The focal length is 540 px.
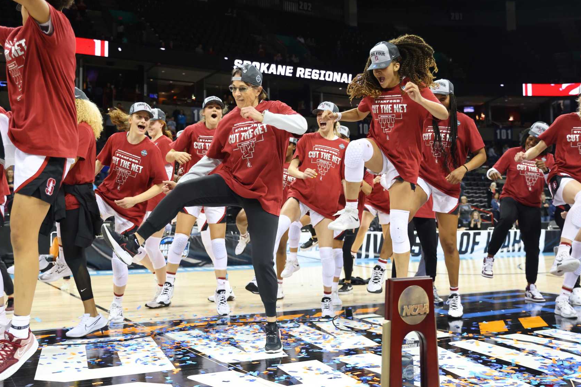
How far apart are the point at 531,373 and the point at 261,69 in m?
17.4

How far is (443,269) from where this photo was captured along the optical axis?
971cm

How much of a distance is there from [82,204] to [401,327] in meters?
2.78

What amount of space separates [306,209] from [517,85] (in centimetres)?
2249

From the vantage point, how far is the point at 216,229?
5.42 meters

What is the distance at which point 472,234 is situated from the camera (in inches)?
482

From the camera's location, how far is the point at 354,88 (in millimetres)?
4230

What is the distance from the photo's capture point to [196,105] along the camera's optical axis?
866 inches

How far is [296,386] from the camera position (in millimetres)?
2607

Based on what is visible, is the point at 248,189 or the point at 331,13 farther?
the point at 331,13

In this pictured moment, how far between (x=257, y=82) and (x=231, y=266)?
7052mm

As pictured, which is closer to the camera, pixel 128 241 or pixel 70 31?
pixel 70 31

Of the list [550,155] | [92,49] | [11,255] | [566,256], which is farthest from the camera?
[92,49]

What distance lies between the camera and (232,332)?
3928mm

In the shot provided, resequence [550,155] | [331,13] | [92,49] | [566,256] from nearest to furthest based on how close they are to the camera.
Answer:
[566,256], [550,155], [92,49], [331,13]

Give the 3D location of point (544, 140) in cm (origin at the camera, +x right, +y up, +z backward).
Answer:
(238, 50, -507)

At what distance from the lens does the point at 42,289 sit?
689 centimetres

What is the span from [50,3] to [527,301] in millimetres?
4961

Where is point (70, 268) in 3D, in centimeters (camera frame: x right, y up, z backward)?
(-170, -58, -409)

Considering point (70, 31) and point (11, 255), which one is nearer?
point (70, 31)

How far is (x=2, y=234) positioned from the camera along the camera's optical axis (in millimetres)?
8450

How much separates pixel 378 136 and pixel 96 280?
17.7 feet

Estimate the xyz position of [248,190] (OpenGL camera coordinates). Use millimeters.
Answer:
(-271, 19, -3483)
